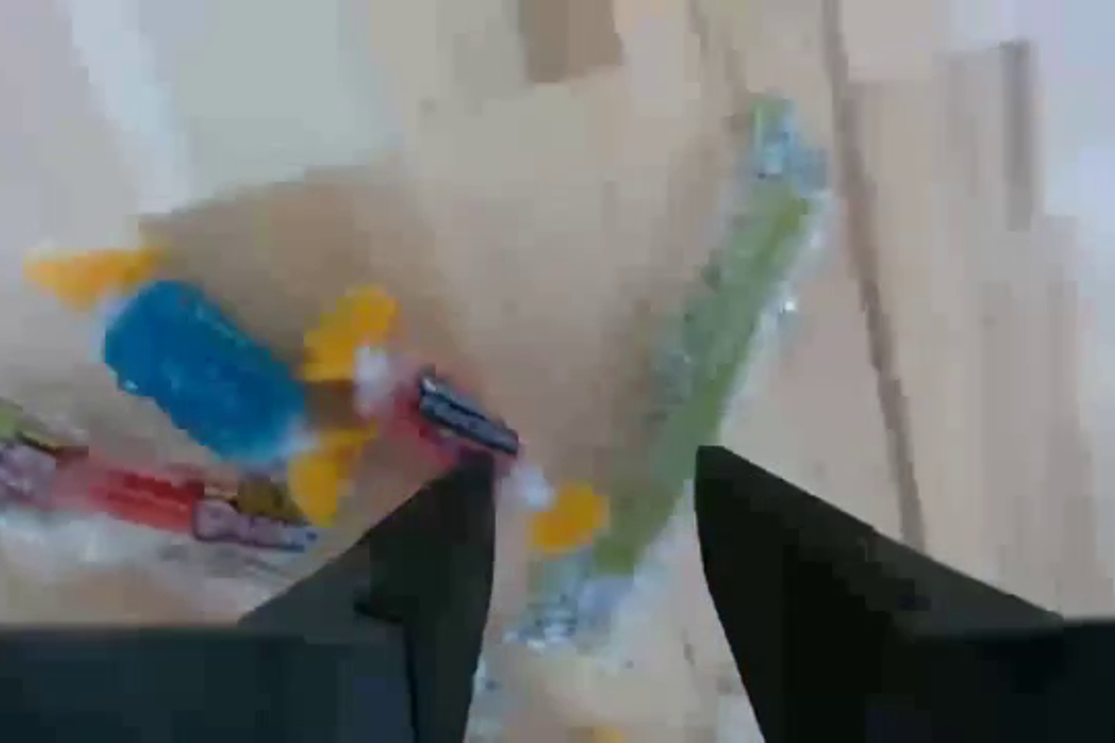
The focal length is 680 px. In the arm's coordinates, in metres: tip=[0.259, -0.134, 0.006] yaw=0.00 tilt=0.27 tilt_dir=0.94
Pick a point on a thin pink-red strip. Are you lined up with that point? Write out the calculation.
Thin pink-red strip: pixel (60, 479)
Spot straight below the gripper: (603, 488)
Offset right in the picture ≈ -0.074 m
Offset up in the picture ≈ 0.009 m
Picture right, in the arm's axes = (cos(yaw), sin(yaw)) = (cos(0.00), sin(0.00)) = (1.000, 0.000)
Picture up, in the arm's axes = (-sin(yaw), cos(yaw)) = (0.000, 1.000)
Move = offset right × picture right + offset up × picture up = -0.074 × (1.000, 0.000) + 0.009 × (0.000, 1.000) = (-0.074, 0.009) m
New position = tip + move = (0.259, -0.134) + (-0.074, 0.009) = (0.185, -0.125) m
Distance to move = √((-0.074)² + 0.009²) = 0.075 m
Lined up (within 0.02 m)? 0.075 ≥ 0.02, so no
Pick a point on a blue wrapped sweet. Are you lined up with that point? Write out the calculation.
Blue wrapped sweet: pixel (213, 386)
Spot straight below the gripper: (603, 488)
Offset right in the picture ≈ -0.055 m
Offset up in the picture ≈ 0.020 m
Picture right, in the arm's axes = (cos(yaw), sin(yaw)) = (cos(0.00), sin(0.00)) = (1.000, 0.000)
Picture up, in the arm's axes = (-sin(yaw), cos(yaw)) = (0.000, 1.000)
Move = offset right × picture right + offset up × picture up = -0.055 × (1.000, 0.000) + 0.020 × (0.000, 1.000) = (-0.055, 0.020) m
New position = tip + move = (0.259, -0.134) + (-0.055, 0.020) = (0.204, -0.114) m
Distance to move = √((-0.055)² + 0.020²) = 0.059 m
Lined up (within 0.02 m)? 0.059 ≥ 0.02, so no
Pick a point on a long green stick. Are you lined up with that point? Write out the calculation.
Long green stick: pixel (703, 353)
Spot straight below the gripper: (603, 488)
Offset right in the picture ≈ 0.012 m
Offset up in the picture ≈ 0.023 m
Picture right, in the arm's axes = (cos(yaw), sin(yaw)) = (cos(0.00), sin(0.00)) = (1.000, 0.000)
Picture up, in the arm's axes = (-sin(yaw), cos(yaw)) = (0.000, 1.000)
Move = offset right × picture right + offset up × picture up = 0.012 × (1.000, 0.000) + 0.023 × (0.000, 1.000) = (0.012, 0.023) m
New position = tip + move = (0.259, -0.134) + (0.012, 0.023) = (0.271, -0.111) m
Distance to move = √(0.012² + 0.023²) = 0.026 m
Lined up (within 0.02 m)? 0.026 ≥ 0.02, so no
